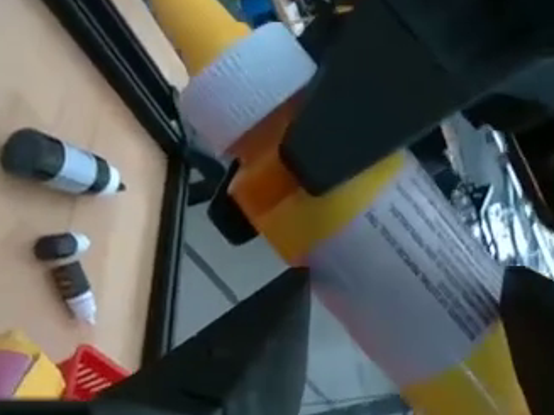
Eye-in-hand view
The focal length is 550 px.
- When rendering a z-buffer whose values increase with distance from the camera, which has the larger value, the small bottle at (38, 158) or the white cap at (265, 66)?
- the small bottle
- To push the small bottle at (38, 158) toward the white cap at (265, 66), which side of the small bottle at (38, 158) does my hand go on, left or right, from the camera's view?
- left
- Which way does the small bottle at (38, 158) travel if it's shoved outward, away from the photo's middle, left or right?
- left
